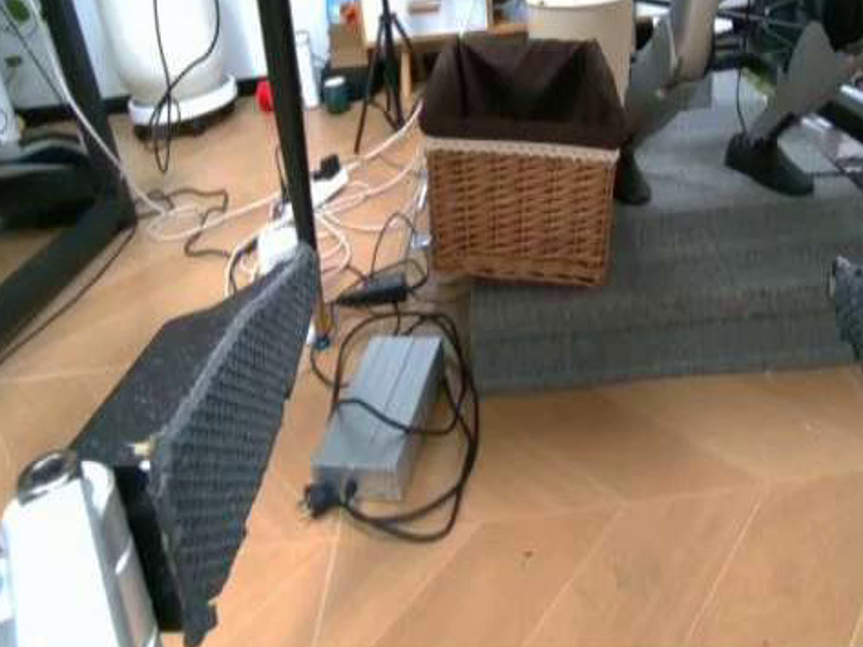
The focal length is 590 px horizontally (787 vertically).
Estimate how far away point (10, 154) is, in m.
1.566
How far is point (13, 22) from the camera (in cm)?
229.0
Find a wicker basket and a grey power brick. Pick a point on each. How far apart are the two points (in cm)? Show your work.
Wicker basket: pixel (520, 210), depth ≈ 94.4 cm
Grey power brick: pixel (398, 374), depth ≈ 97.7 cm
Gap in the image plane ≈ 28.6 cm
Depth gap = 97.7 − 94.4 = 3.3 cm
Straight-line distance = √(gap in the image plane² + depth gap²) = √(28.6² + 3.3²) = 28.8 cm
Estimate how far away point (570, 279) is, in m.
0.989
